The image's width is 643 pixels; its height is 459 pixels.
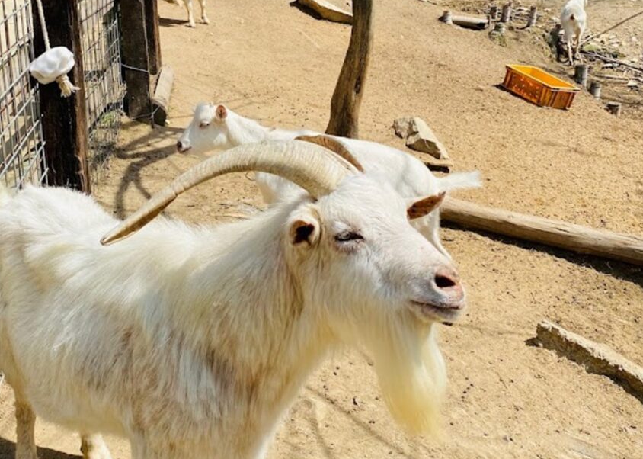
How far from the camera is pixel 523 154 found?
340 inches

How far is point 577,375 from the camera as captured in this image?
4.91 meters

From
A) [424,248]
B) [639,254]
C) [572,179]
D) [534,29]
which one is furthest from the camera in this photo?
[534,29]

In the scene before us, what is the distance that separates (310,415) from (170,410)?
169 cm

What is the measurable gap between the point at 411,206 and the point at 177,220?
968 millimetres

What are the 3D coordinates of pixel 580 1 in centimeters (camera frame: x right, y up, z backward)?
(482, 423, -1392)

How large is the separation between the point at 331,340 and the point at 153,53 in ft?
20.9

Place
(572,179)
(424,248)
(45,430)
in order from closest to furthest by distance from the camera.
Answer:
(424,248) < (45,430) < (572,179)

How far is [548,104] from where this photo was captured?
10550 mm

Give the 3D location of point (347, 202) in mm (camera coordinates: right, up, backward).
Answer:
(84, 86, -2360)

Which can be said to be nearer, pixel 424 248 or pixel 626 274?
pixel 424 248

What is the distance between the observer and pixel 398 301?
88.0 inches

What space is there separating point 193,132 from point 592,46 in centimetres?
1108

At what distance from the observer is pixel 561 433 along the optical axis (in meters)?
4.37

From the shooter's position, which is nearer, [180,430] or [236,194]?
[180,430]

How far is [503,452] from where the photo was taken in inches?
162

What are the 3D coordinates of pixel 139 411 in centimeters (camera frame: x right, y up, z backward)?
(-66, -66, -264)

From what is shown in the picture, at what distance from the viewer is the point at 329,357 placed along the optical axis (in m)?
2.65

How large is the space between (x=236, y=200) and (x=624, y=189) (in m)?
4.30

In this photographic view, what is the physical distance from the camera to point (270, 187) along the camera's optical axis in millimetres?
5466

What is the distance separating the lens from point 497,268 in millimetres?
6148

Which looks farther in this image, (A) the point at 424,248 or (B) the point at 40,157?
(B) the point at 40,157

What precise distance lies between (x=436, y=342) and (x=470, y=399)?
2147 millimetres
